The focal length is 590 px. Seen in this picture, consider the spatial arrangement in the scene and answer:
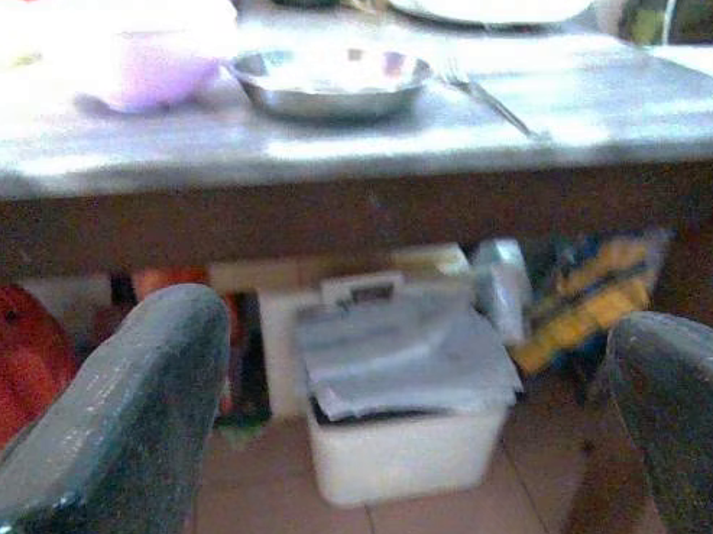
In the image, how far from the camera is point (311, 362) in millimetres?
878

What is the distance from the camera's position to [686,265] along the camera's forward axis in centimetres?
56.2

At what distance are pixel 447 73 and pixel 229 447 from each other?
80.7cm

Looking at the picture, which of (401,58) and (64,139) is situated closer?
(64,139)

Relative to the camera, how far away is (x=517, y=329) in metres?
1.006

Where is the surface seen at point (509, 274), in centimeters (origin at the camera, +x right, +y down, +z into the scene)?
(27.3, 1.3, 103.2)

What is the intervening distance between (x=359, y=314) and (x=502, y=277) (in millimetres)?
266

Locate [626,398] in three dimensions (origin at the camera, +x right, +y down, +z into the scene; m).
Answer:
(0.045, 0.022, 0.094)

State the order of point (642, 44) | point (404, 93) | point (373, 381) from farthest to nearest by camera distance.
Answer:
point (642, 44) > point (373, 381) > point (404, 93)

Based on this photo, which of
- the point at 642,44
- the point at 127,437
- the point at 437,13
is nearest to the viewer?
the point at 127,437

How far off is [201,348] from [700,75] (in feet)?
2.154

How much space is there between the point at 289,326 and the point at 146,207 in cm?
62.8

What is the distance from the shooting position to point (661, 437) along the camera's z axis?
83 millimetres

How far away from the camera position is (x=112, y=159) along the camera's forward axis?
0.363 meters

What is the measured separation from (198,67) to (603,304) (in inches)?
27.92

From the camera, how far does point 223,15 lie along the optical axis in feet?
1.495

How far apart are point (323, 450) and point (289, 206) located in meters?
0.572

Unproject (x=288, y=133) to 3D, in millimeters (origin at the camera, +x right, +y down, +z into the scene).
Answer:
(-46, -90, 407)

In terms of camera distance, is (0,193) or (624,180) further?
(624,180)

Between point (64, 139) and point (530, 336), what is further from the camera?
point (530, 336)

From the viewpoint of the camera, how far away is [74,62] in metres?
0.401

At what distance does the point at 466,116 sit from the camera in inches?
17.81

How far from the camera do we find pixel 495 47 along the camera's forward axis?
2.230 feet
